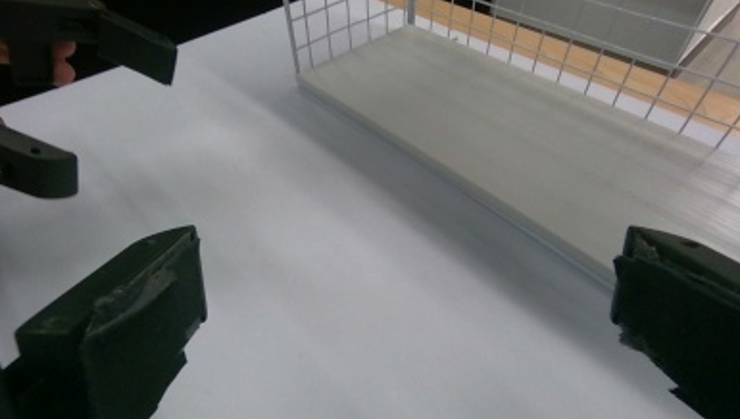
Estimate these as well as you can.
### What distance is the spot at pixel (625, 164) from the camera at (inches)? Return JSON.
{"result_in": 11.4}

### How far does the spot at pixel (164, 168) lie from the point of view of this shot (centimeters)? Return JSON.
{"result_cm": 32.9}

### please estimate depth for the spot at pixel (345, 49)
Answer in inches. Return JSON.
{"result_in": 17.7}

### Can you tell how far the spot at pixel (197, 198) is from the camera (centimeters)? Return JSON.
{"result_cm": 30.3}

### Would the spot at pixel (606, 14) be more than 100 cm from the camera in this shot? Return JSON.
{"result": true}

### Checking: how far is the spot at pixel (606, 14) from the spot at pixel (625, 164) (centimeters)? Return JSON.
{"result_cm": 156.7}

